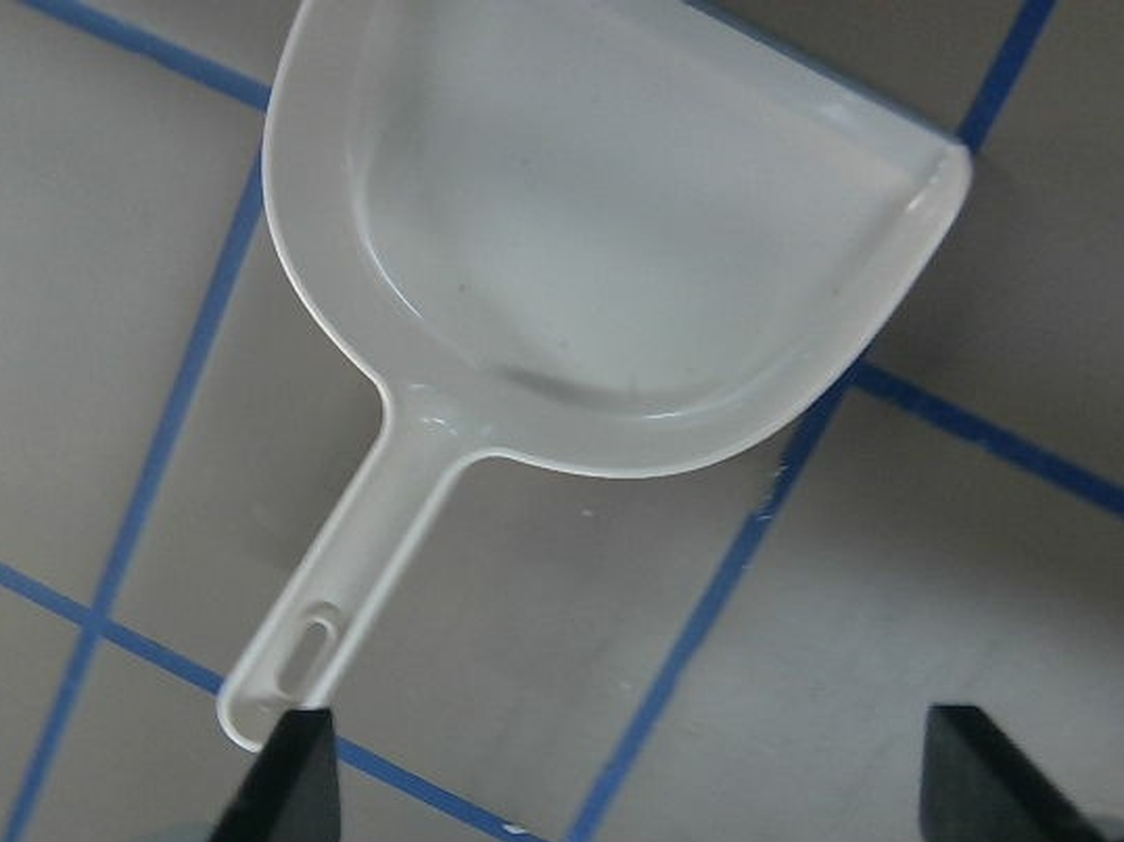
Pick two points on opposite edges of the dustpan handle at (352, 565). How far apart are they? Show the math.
Actual size ≈ 14.2 cm
Edges: (244, 744), (446, 410)
Size in pixels = sqrt((446 - 244)^2 + (744 - 410)^2) = 390 px
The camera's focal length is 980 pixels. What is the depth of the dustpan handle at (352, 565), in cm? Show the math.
Distance from the camera = focal length * actual size / size in pixels = 980 * 14.2 / 390 = 35.7 cm
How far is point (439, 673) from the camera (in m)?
0.42
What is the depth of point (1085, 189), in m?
0.35
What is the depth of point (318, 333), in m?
0.40
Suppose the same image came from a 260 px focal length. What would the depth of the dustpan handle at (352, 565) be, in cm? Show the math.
Distance from the camera = focal length * actual size / size in pixels = 260 * 14.2 / 390 = 9.5 cm
